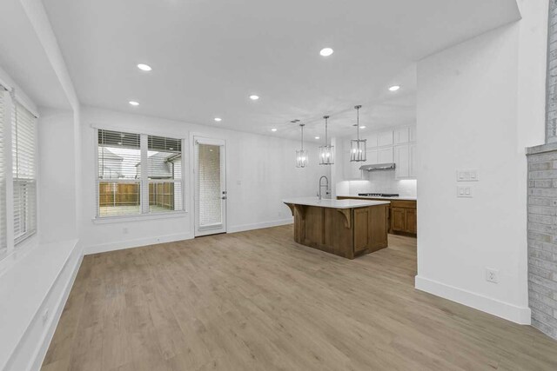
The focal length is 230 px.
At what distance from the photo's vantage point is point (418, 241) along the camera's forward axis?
2.77 m

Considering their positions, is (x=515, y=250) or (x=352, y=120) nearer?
(x=515, y=250)

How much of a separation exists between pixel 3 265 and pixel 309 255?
11.9 ft

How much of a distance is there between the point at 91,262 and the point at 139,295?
1.79m

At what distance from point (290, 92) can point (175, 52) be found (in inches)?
67.4

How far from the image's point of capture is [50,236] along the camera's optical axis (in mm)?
3211

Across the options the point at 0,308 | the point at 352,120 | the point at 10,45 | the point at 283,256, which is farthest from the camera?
the point at 352,120

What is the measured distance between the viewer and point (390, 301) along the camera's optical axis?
95.6 inches

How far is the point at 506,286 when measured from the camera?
83.0 inches

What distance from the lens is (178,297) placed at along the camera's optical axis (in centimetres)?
258

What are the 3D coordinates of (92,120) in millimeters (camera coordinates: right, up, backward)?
(-3375, 1186, -4242)

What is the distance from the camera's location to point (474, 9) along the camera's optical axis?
6.23 ft

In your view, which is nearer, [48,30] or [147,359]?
[147,359]

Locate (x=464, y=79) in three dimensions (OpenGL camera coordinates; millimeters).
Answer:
(1858, 1062, -2336)

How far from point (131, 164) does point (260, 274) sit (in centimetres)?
346

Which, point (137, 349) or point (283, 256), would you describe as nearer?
point (137, 349)

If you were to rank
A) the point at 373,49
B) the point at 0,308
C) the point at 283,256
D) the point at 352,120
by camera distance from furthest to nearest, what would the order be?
the point at 352,120 → the point at 283,256 → the point at 373,49 → the point at 0,308

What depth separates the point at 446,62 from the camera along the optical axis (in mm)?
2455

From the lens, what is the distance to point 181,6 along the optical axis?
1852mm

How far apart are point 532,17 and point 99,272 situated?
5.58m

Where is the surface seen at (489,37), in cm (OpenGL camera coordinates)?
(197, 138, -218)

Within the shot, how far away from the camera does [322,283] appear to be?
2.89 metres

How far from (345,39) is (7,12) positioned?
8.31 ft
